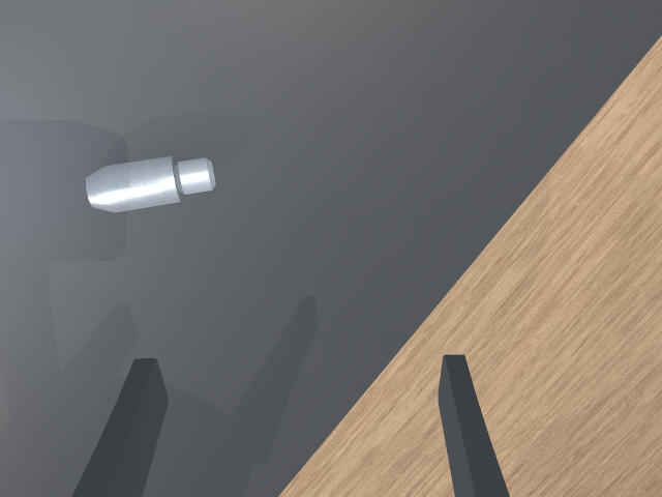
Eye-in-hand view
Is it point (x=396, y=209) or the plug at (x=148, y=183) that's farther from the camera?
Point (x=396, y=209).
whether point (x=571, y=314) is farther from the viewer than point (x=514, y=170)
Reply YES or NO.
YES.
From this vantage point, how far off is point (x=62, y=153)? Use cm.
20.7 cm.
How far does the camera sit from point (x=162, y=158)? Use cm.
20.7 cm.
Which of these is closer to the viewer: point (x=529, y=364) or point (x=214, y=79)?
Point (x=214, y=79).
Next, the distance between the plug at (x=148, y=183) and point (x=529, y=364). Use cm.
134.5 cm.
